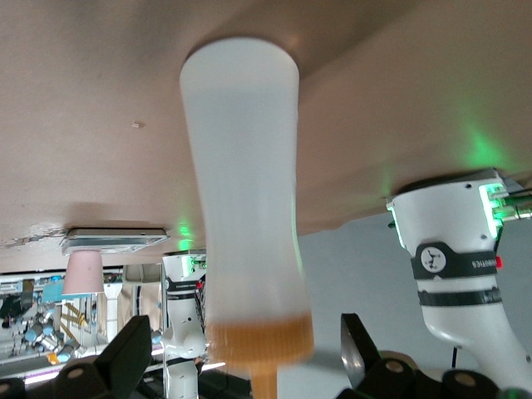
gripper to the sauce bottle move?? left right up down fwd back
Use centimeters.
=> Left: 0.0cm, up: 6.1cm and back: 0.4cm
